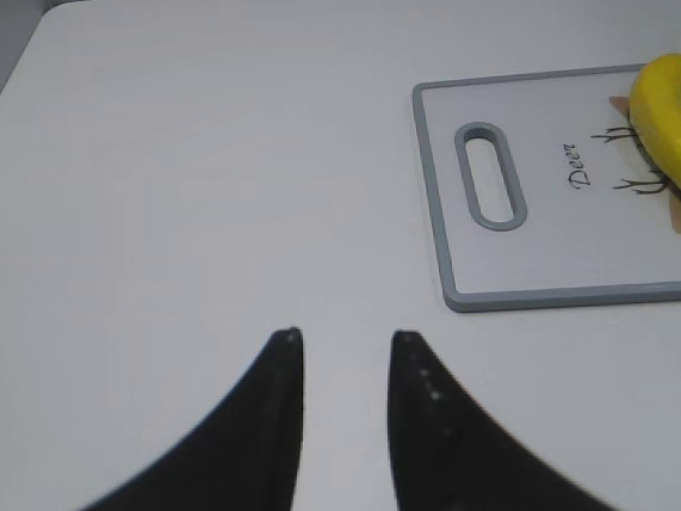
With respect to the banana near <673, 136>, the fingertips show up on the left side of the frame.
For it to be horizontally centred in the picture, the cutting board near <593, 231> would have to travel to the left.
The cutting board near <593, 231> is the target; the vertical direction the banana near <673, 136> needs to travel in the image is down.
